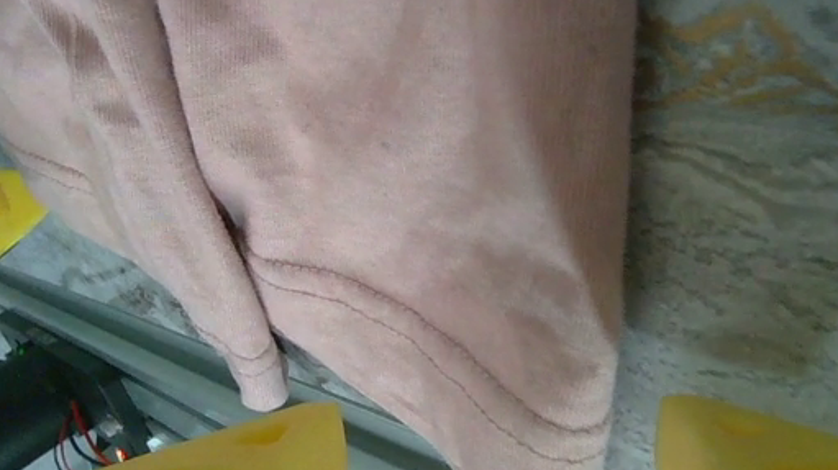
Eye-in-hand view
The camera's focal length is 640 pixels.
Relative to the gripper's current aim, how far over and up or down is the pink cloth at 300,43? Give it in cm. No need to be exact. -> Left: 3 cm / up: 5 cm.
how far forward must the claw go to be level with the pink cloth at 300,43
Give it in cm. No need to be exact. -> 4 cm.
